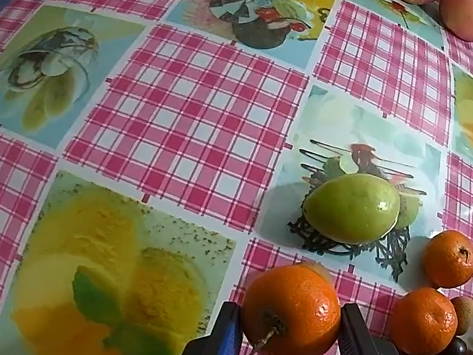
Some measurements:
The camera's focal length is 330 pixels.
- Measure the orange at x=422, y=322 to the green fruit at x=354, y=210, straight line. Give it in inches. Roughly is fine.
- 3 in.
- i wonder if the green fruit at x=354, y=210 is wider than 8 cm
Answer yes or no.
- No.
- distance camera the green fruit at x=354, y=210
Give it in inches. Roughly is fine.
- 7 in.
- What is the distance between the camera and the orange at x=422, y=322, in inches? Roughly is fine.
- 6 in.
